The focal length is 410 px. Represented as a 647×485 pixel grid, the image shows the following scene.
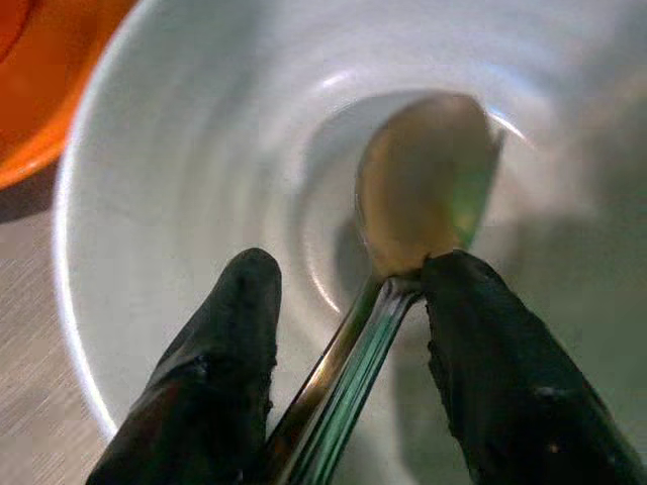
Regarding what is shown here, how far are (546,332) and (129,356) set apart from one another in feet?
0.321

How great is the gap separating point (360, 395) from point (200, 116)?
91 millimetres

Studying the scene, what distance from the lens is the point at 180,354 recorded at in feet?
0.216

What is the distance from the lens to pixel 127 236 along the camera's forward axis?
116mm

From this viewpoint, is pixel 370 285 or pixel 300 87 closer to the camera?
pixel 370 285

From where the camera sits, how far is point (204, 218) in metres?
0.129

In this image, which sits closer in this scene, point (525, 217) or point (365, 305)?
point (365, 305)

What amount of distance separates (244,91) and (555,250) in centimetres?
10.8

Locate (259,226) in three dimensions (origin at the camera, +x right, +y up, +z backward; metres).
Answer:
(-0.021, 0.004, -0.136)

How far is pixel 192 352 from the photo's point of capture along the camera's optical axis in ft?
0.214

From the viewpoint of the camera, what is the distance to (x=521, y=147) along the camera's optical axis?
0.131m

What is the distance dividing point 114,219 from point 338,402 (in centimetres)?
8.1

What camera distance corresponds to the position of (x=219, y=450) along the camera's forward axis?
61 millimetres

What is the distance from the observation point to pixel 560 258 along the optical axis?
0.123m

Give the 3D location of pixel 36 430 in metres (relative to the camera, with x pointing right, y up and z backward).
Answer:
(-0.102, -0.068, -0.145)

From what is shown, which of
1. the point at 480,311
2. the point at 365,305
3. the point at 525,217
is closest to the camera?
the point at 480,311

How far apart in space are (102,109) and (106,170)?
0.054 feet

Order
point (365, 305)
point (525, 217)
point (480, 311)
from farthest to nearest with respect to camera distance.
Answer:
point (525, 217), point (365, 305), point (480, 311)

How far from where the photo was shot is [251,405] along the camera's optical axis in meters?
0.065

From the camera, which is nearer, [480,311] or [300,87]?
[480,311]

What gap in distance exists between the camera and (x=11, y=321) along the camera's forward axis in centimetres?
15.1

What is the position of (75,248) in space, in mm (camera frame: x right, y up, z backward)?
(-70, -3, -115)

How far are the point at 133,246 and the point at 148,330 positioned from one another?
24 millimetres
